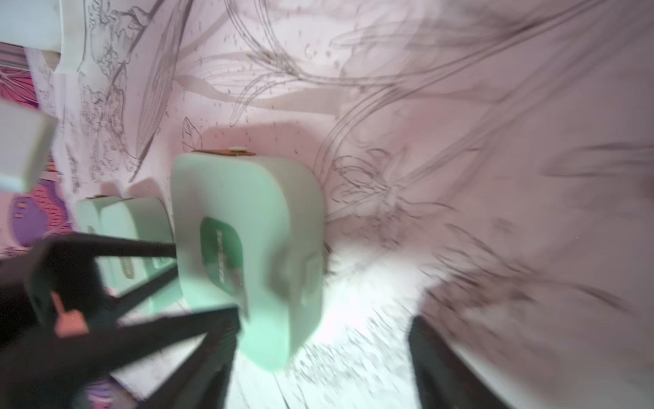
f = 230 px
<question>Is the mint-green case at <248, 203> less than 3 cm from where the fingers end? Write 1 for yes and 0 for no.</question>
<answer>0</answer>
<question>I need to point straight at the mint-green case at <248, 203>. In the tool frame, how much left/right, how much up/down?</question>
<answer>3.6 cm left, then 3.8 cm up</answer>
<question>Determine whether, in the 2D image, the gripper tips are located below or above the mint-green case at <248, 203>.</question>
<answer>below</answer>
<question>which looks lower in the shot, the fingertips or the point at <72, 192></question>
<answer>the fingertips</answer>
